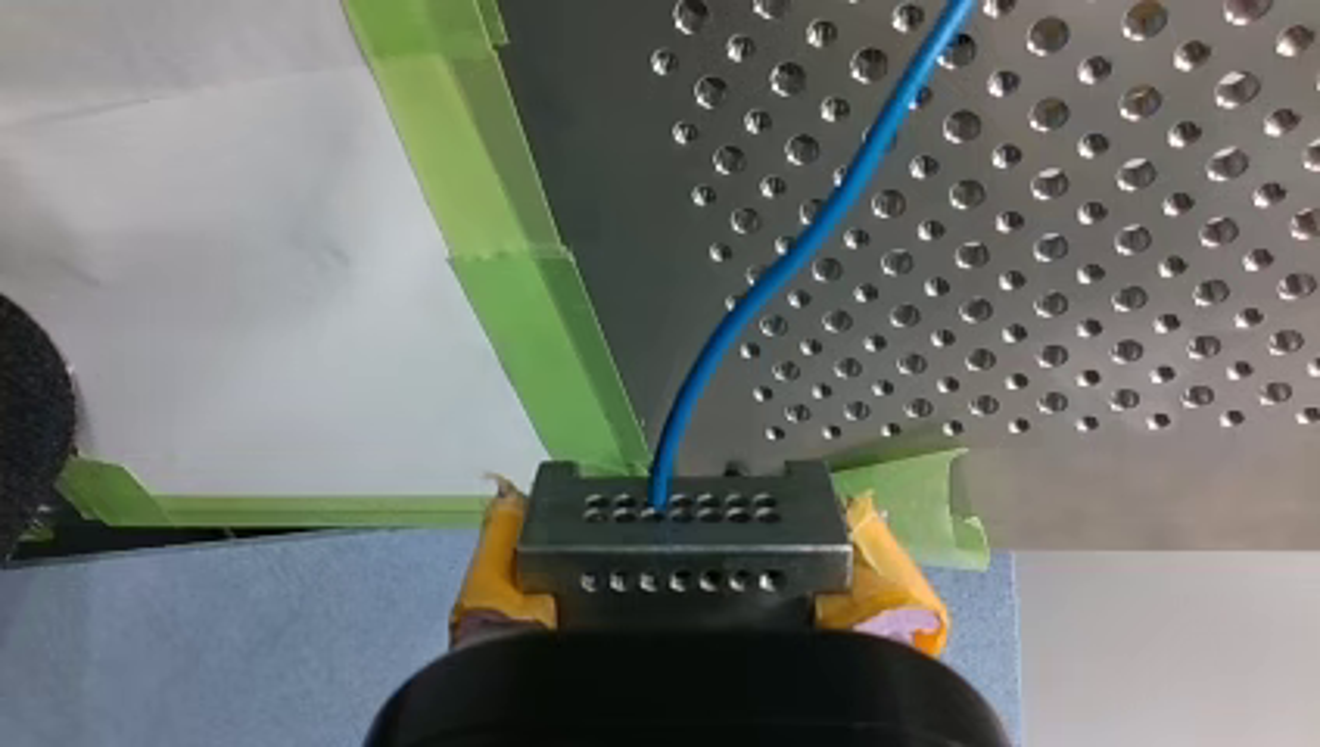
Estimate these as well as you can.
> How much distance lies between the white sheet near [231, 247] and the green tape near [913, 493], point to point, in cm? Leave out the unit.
25.5
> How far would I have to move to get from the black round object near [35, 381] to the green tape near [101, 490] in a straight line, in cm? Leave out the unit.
9.1
